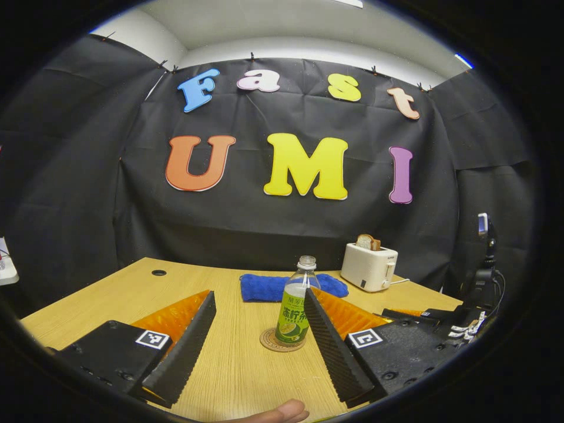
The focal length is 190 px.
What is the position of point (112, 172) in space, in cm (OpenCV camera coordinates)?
(-67.2, -18.6, 50.1)

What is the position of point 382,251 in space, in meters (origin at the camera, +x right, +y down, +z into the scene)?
(0.326, 0.141, 0.527)

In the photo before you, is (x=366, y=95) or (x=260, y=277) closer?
(x=260, y=277)

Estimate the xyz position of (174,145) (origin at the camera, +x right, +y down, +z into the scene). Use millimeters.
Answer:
(-432, -311, 627)

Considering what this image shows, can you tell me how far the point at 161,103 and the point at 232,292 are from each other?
0.98 m

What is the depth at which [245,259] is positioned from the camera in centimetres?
64.7

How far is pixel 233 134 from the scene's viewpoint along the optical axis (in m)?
0.67

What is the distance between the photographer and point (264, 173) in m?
0.66

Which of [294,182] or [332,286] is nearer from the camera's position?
[332,286]

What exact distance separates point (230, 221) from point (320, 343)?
0.58m

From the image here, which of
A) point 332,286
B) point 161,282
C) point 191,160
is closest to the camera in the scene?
point 161,282

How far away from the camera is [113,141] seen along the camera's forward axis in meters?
0.47

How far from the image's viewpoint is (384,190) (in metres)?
0.71

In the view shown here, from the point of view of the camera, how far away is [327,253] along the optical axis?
69.6 centimetres

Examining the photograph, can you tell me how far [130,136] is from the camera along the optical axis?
56.6 centimetres

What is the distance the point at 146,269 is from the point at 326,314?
608 mm

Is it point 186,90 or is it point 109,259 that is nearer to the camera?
point 109,259

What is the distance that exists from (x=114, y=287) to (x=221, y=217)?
0.45 metres

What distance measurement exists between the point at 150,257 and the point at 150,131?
2.078ft

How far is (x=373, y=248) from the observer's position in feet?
1.87

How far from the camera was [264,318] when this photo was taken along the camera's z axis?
1.130 ft

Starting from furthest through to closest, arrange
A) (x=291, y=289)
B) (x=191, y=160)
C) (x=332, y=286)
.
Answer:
(x=191, y=160), (x=332, y=286), (x=291, y=289)

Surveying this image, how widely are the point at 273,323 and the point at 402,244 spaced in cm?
67.8
